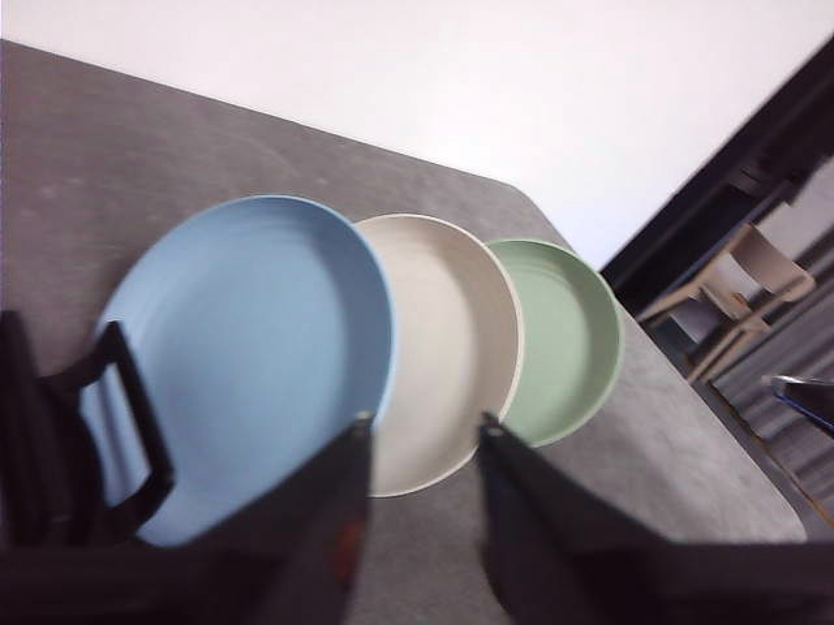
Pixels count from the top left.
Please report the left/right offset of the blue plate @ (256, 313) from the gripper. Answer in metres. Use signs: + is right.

-0.10

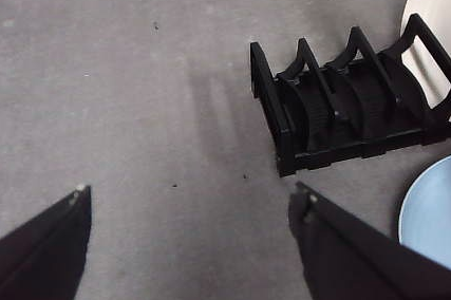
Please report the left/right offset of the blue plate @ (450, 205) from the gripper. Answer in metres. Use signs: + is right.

+0.23

